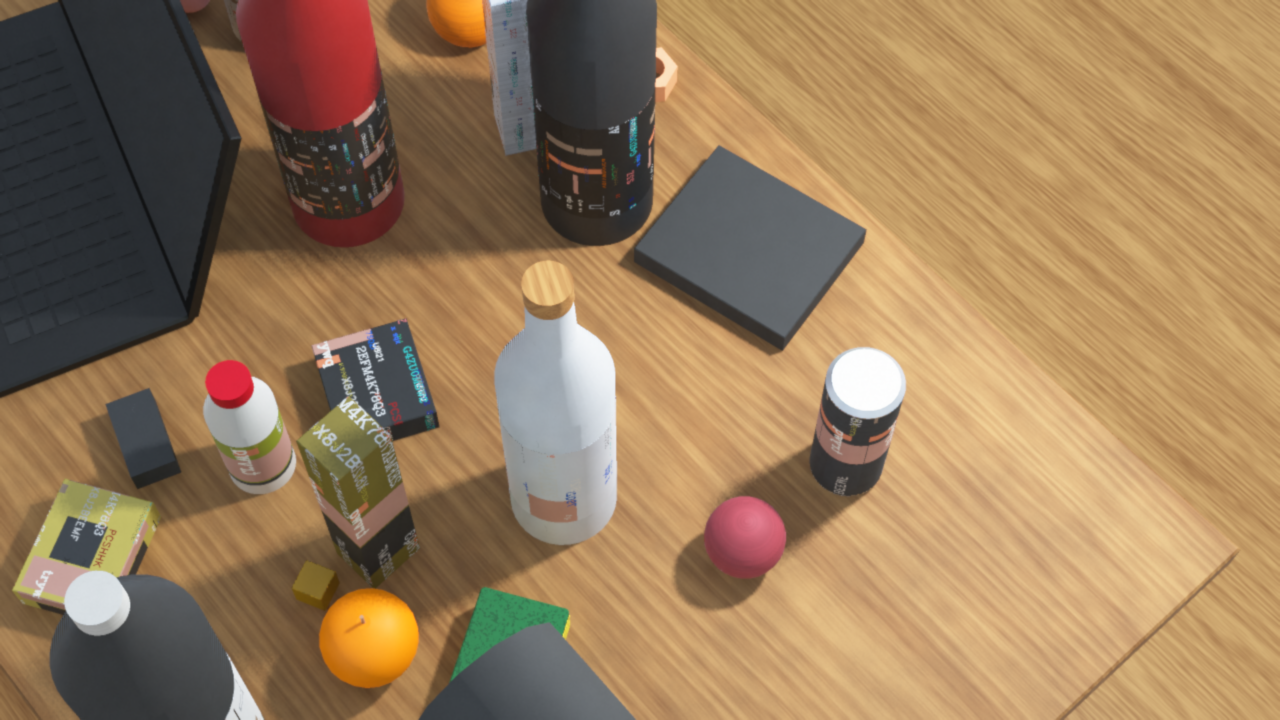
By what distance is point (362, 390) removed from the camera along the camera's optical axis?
1.351m

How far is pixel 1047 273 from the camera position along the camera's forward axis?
238.3cm

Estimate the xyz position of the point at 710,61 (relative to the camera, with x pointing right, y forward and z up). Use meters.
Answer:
(0.096, 2.538, 0.404)

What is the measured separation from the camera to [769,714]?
1267mm

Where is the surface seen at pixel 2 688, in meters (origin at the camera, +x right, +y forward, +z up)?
(-0.721, 2.120, -0.372)

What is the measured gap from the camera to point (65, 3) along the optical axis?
1516mm

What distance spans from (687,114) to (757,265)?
0.163 metres

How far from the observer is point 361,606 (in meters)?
1.239

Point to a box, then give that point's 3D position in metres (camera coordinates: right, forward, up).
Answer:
[750, 247], at (0.084, 1.416, 0.085)

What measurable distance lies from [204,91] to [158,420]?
9.57 inches

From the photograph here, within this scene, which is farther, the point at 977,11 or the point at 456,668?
the point at 977,11

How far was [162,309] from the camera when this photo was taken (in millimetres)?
1398

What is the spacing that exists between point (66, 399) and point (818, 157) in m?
1.305

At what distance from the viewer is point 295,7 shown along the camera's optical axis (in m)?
1.212

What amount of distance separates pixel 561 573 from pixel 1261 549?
119.3 centimetres

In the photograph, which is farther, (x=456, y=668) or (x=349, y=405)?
(x=456, y=668)

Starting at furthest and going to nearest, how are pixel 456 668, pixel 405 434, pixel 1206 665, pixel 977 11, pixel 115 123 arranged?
pixel 977 11, pixel 1206 665, pixel 115 123, pixel 405 434, pixel 456 668

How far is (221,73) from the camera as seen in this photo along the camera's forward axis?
4.971ft
